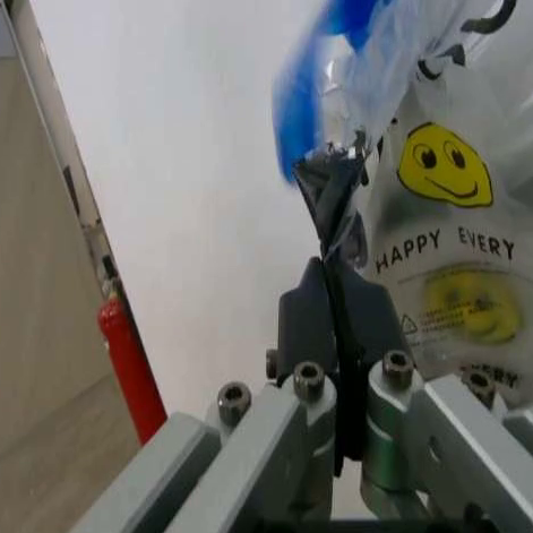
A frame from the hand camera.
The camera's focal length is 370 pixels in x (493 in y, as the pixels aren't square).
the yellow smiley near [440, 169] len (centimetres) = 8.3
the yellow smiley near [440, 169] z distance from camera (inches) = 14.1
